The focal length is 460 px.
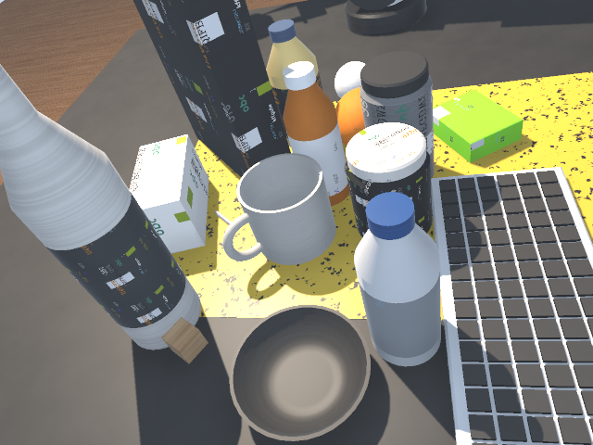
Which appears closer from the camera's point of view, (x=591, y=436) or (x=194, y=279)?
(x=591, y=436)

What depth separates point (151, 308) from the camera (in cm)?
40.7

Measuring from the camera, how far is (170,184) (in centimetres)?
50.1

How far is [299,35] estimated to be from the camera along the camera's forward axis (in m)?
0.862

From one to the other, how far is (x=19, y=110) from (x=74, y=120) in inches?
23.45

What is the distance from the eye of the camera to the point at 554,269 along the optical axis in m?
0.389

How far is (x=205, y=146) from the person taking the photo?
0.674 m

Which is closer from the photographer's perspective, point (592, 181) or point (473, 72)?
point (592, 181)

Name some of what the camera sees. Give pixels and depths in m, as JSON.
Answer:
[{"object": "bowl", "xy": [299, 373], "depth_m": 0.392}, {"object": "mug", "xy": [287, 226], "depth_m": 0.440}, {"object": "box", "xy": [475, 125], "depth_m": 0.524}, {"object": "jar", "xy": [389, 170], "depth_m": 0.392}]

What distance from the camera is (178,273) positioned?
431 mm

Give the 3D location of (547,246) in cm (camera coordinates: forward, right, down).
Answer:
(40.7, 22.0, 2.1)

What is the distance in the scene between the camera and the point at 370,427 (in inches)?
13.88

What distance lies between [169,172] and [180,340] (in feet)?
0.636

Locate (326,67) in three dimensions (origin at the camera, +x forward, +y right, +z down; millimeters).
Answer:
(755, 49, -253)

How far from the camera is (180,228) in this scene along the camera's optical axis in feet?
1.667

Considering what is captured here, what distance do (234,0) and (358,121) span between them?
185 millimetres

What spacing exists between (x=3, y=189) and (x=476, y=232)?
0.693m

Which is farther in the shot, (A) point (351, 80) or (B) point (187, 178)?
(A) point (351, 80)
